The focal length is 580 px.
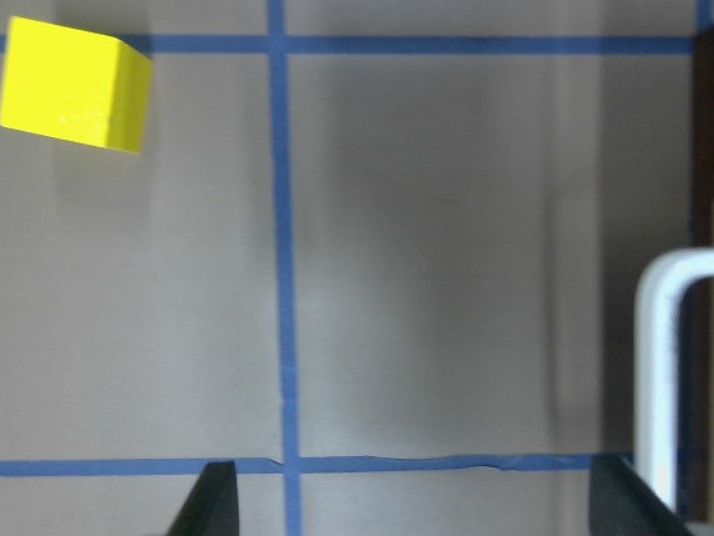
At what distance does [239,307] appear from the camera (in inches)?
13.16

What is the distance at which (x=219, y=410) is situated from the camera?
0.341 meters

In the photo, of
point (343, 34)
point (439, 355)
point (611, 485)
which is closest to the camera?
point (611, 485)

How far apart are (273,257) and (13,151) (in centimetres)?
15.5

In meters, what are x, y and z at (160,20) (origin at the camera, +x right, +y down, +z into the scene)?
(-0.107, -0.135, 0.315)

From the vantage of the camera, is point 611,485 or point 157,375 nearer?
point 611,485

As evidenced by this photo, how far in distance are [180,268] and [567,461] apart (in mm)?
258

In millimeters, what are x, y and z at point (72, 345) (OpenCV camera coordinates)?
(-163, 45, 335)

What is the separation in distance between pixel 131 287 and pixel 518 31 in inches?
10.31

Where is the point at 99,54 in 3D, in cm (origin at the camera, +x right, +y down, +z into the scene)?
(-12.0, -9.9, 26.9)

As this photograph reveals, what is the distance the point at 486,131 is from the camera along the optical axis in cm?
32.6

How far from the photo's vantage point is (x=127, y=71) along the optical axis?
0.940 ft

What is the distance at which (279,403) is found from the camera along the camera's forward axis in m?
0.341

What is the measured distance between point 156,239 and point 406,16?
0.615ft

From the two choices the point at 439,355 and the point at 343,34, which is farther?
the point at 439,355

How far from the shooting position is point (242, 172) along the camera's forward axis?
326 millimetres

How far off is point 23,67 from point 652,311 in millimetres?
285

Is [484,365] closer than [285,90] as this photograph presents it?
No

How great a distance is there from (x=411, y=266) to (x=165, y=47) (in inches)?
7.18

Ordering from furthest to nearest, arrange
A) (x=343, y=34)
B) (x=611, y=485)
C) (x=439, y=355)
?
1. (x=439, y=355)
2. (x=343, y=34)
3. (x=611, y=485)

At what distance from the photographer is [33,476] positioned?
1.126ft

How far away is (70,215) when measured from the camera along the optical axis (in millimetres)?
326

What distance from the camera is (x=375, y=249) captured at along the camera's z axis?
33.2 centimetres
